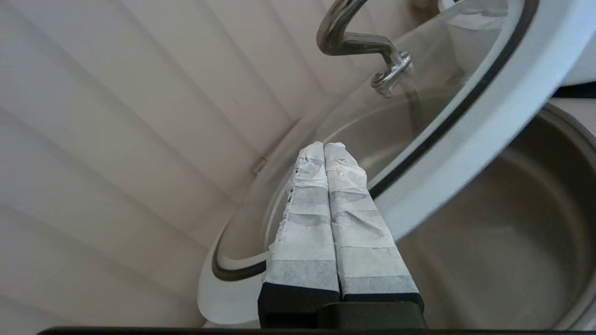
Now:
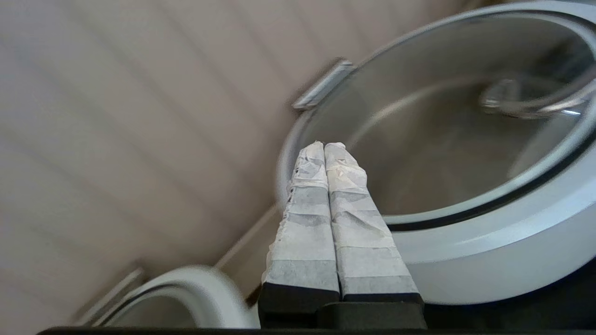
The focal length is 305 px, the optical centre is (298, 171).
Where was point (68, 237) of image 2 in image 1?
out of view
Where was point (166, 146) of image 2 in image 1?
[105, 237]
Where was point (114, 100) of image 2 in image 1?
[31, 197]
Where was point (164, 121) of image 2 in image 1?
[99, 210]
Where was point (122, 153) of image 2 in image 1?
[47, 256]
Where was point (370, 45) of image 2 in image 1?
[325, 98]
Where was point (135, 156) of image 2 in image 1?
[65, 255]
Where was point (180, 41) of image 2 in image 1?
[113, 119]
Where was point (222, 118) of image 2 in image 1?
[170, 195]
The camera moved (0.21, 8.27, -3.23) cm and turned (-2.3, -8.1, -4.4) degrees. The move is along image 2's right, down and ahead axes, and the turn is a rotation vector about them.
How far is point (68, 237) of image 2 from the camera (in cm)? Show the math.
Match in image 1: out of view, so can't triangulate
Depth by eye ≈ 40.0 cm
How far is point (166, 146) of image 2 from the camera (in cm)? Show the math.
Match in image 1: (105, 237)
Lens distortion: small
Without the rotation = (105, 237) rotated by (2.3, 8.1, 4.4) degrees = (158, 208)
Shift in y = 208 − 146 = 62 px
Pixels from centre = 208 − 171 = 37 px
Depth = (focal length × move down − pixels from centre × move ahead) ÷ shift = (305 × 8.27 − 37 × (-3.23)) ÷ 62 = (2522.35 − (-119.51)) ÷ 62 = 2641.86 ÷ 62 = 42.6 cm
